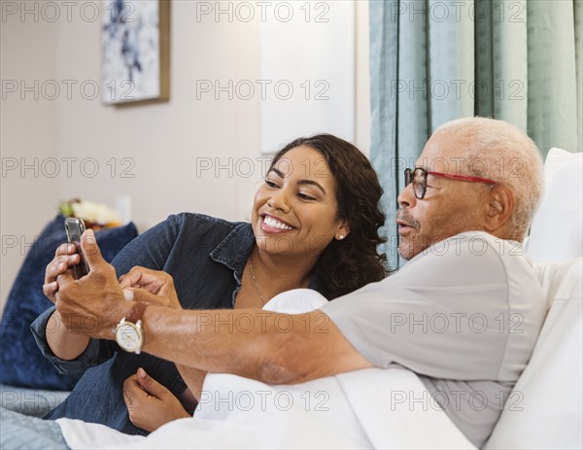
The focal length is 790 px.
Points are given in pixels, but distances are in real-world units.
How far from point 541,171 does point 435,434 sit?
1.81 feet

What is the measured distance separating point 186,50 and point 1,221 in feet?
3.64

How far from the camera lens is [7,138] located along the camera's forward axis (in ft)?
11.0

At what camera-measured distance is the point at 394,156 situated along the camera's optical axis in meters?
2.21

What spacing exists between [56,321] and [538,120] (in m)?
1.34

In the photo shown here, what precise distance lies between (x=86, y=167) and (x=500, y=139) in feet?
7.75

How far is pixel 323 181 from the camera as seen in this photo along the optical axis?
1783 mm

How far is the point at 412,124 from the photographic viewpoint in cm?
216

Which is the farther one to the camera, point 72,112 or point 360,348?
point 72,112

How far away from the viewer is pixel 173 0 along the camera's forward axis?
302cm

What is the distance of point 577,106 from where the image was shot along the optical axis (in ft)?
7.05

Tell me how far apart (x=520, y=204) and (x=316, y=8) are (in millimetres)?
1416

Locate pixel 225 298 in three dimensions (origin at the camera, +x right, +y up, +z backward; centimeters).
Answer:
(-15, -16, -176)

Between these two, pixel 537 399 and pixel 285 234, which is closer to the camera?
pixel 537 399

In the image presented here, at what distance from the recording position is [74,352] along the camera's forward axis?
159 cm

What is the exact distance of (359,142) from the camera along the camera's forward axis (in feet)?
8.23

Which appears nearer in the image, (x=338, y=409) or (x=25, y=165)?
(x=338, y=409)

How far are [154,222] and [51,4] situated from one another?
1147 millimetres

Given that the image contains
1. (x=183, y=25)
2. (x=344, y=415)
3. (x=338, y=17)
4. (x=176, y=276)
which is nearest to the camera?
(x=344, y=415)

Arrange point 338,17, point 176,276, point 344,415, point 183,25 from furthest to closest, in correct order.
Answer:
1. point 183,25
2. point 338,17
3. point 176,276
4. point 344,415

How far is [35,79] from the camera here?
343cm

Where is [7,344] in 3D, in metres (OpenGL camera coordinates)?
(-0.93, -0.39, -2.57)

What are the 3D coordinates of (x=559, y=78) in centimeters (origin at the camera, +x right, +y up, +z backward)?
(72, 39, -211)
